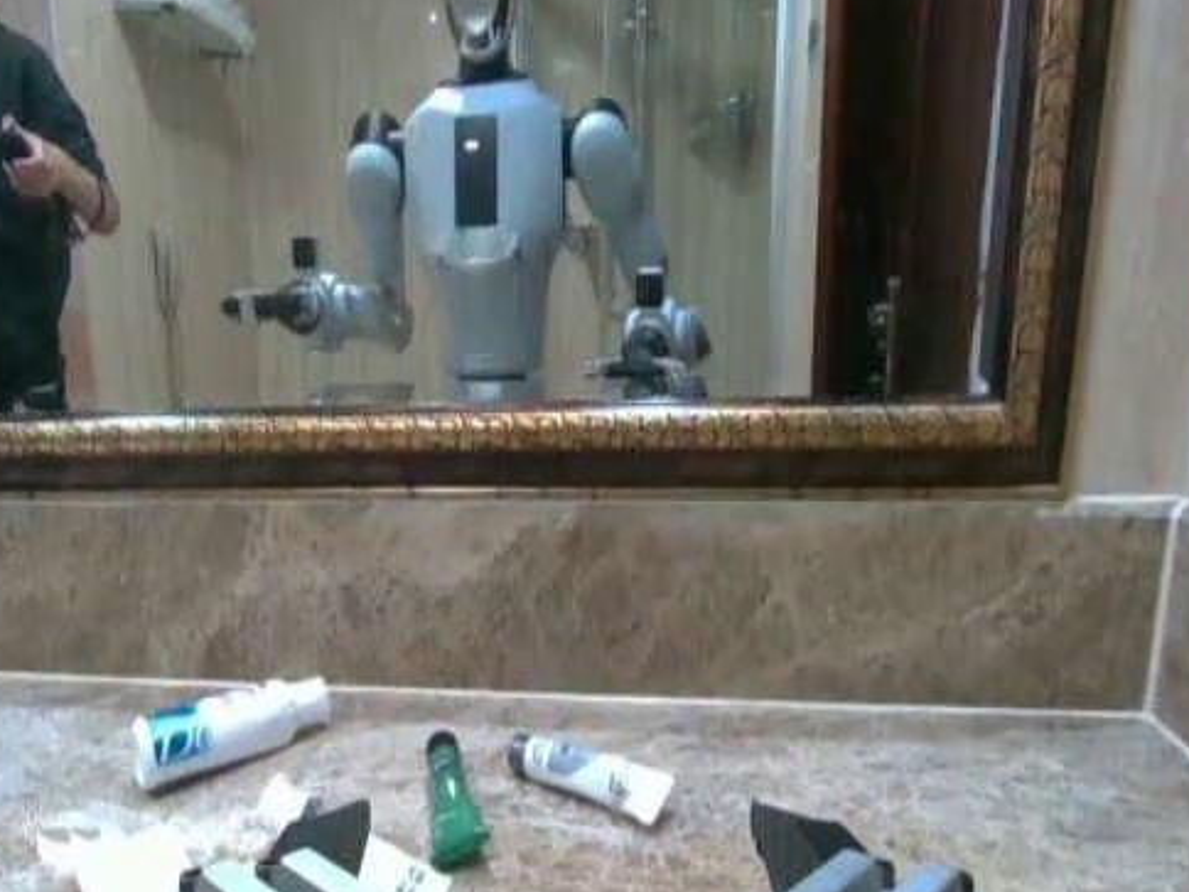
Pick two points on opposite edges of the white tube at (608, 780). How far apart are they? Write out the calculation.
Real span ~ 11.2 cm
Endpoints: (509, 742), (665, 802)
Span in the image = sqrt((665 - 509)**2 + (802 - 742)**2) = 167 px
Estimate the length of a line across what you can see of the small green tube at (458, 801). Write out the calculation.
Real span ~ 7.9 cm
Endpoints: (456, 737), (461, 865)
Span in the image = sqrt((461 - 456)**2 + (865 - 737)**2) = 128 px
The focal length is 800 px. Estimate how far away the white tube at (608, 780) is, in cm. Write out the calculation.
Distance from the camera = focal length * real span / span in the image = 800 * 11.2 / 167 = 53.7 cm
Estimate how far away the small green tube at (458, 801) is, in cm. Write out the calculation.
Distance from the camera = focal length * real span / span in the image = 800 * 7.9 / 128 = 49.4 cm
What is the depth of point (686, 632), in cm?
61.8
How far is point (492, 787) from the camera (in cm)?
54.2
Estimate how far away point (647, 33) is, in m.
2.414
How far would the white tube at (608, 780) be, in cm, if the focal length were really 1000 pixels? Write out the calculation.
Distance from the camera = focal length * real span / span in the image = 1000 * 11.2 / 167 = 67.1 cm
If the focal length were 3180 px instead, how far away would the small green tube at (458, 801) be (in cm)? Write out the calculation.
Distance from the camera = focal length * real span / span in the image = 3180 * 7.9 / 128 = 196.3 cm
